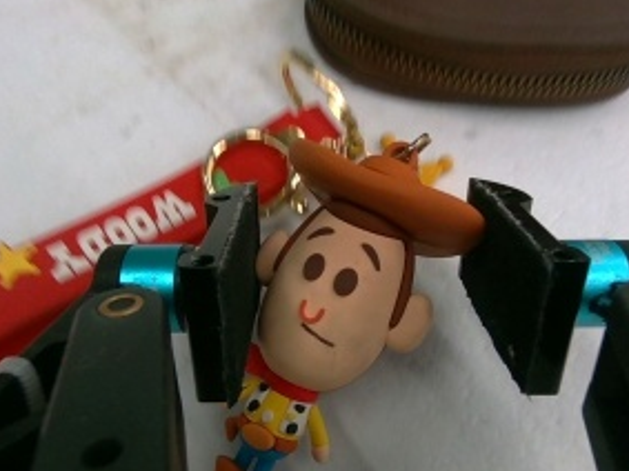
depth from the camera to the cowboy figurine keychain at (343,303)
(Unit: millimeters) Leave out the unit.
77

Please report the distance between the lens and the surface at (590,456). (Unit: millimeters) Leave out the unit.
95

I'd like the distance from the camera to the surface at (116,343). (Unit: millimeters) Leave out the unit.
61

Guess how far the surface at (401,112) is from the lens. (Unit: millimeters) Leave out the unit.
137

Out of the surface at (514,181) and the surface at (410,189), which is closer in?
surface at (410,189)

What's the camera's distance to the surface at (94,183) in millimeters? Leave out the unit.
124

